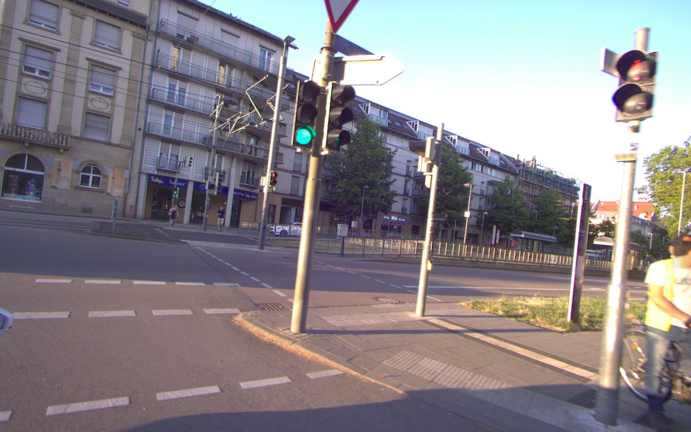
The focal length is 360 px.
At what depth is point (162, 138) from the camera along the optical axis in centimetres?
3036

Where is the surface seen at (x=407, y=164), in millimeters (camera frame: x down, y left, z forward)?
(-8841, -9025, 53281)

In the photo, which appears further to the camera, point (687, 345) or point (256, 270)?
point (256, 270)

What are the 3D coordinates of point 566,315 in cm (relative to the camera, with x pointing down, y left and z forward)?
(203, -513, 831)

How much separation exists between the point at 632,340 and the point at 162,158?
111 feet

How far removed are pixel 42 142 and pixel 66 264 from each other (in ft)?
84.7

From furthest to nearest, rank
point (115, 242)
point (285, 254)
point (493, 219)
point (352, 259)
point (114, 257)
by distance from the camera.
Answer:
point (493, 219) → point (352, 259) → point (285, 254) → point (115, 242) → point (114, 257)

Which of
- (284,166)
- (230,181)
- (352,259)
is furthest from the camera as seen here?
(284,166)

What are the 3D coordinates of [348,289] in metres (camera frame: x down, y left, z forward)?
(1.53, -0.04, 8.79)

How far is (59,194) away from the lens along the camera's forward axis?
88.6 ft

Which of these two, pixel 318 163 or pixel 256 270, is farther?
pixel 256 270

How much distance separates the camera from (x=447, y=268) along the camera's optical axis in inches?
757

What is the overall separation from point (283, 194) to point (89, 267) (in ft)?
114

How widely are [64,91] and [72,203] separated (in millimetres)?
8078

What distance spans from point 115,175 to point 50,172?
409 centimetres

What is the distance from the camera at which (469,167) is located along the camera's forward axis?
5065cm

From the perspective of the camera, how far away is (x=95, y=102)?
28.0m

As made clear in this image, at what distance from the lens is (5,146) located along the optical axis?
25.2 metres

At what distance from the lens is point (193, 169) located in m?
32.5

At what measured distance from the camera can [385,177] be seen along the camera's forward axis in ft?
136

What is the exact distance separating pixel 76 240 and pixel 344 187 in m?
29.3

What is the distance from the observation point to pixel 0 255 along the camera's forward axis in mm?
7288

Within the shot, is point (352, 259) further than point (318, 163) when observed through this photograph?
Yes
